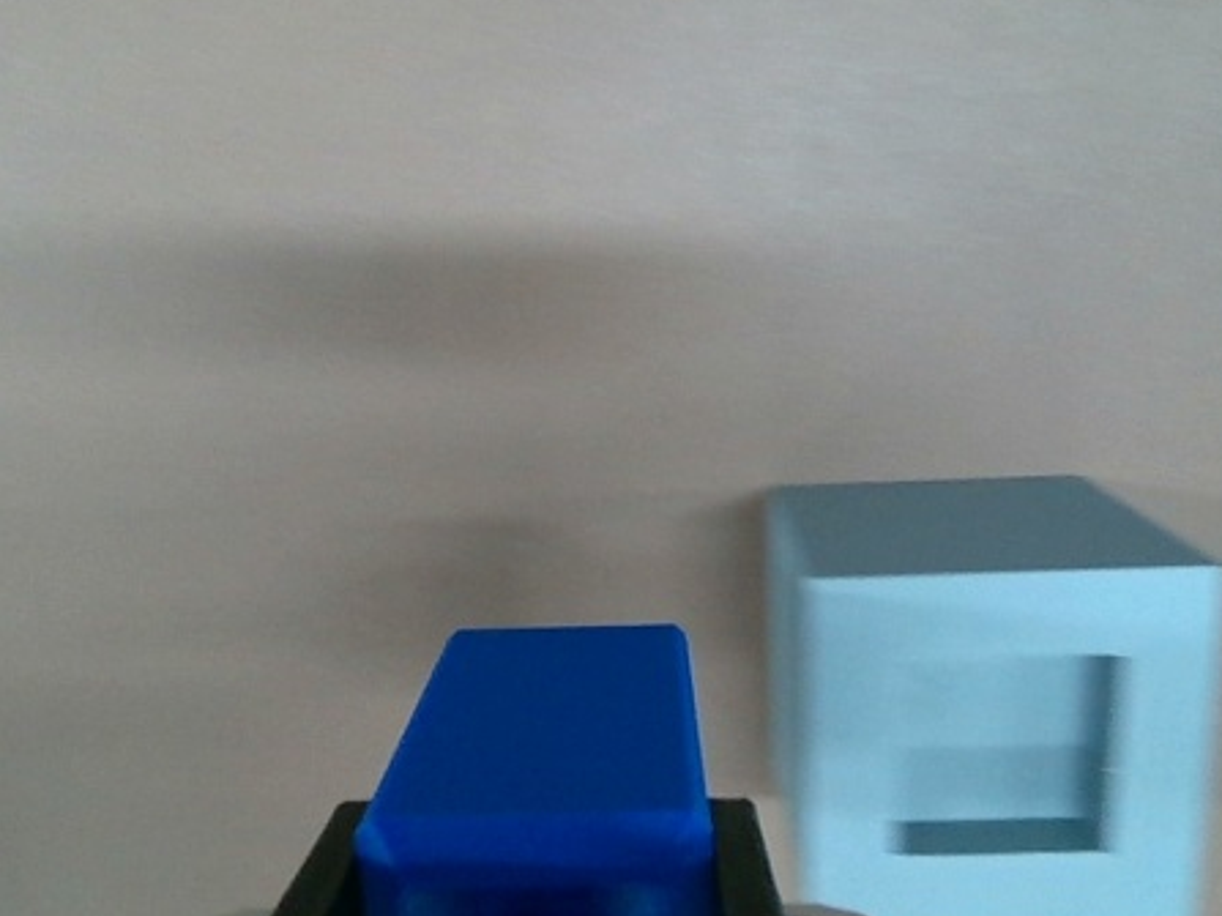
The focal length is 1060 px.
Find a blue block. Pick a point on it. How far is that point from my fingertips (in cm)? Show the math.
Where the fingertips would meet: at (553, 825), depth ≈ 15.5 cm
Blue block: at (537, 846), depth ≈ 12.6 cm
Ahead = object depth − fingertip depth = 12.6 − 15.5 = -2.9 cm
Right of the fingertips ≈ 0.0 cm
Down from the fingertips ≈ -0.7 cm
Distance = √(ahead² + right² + down²) = √((-2.9)² + 0.0² + (-0.7)²) = 3.0 cm
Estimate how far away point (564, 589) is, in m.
0.315
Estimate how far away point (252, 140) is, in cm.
28.7
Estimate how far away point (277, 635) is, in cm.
32.1
